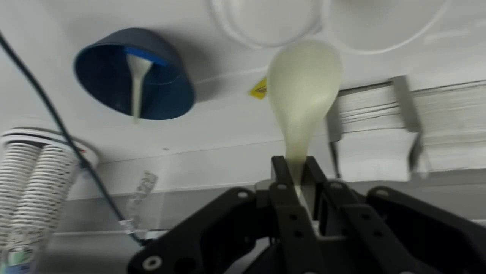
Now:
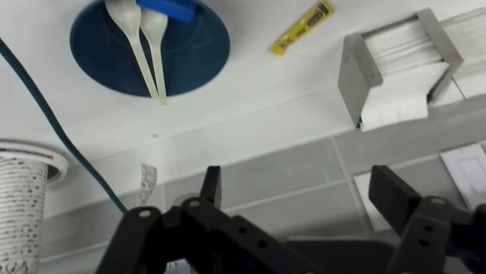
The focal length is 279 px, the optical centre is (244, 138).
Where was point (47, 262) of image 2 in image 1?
[69, 234]
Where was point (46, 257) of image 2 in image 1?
[69, 231]
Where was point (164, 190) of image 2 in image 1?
[164, 197]
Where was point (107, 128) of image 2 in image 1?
[125, 136]
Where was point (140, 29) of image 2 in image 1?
[132, 67]
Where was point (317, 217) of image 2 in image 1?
hidden
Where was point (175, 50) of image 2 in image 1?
[165, 85]
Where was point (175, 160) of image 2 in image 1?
[180, 174]
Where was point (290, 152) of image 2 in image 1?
hidden
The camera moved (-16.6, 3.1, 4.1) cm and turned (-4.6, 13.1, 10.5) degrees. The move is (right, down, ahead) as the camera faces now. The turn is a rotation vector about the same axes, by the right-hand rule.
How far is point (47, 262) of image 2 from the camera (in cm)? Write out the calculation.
Same point in image 1: (69, 234)
Lens distortion: small
Corrected for the turn = (69, 234) rotated by (4.6, -13.1, -10.5) degrees = (-5, 266)
Shift in x = -5 − 47 = -52 px
Pixels from centre = -5 − 244 = -249 px
Depth = (focal length × move right − pixels from centre × move ahead) / shift = (279 × (-16.6) − (-249) × 4.1) / (-52) = (-4631.4 − (-1020.9)) / (-52) = -3610.5 / (-52) = 69.4 cm
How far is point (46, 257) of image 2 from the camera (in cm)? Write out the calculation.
Same point in image 1: (69, 231)
Lens distortion: small
Corrected for the turn = (69, 231) rotated by (4.6, -13.1, -10.5) degrees = (-6, 263)
Shift in x = -6 − 46 = -52 px
Pixels from centre = -6 − 244 = -250 px
Depth = (focal length × move right − pixels from centre × move ahead) / shift = (279 × (-16.6) − (-250) × 4.1) / (-52) = (-4631.4 − (-1025)) / (-52) = -3606.4 / (-52) = 69.4 cm
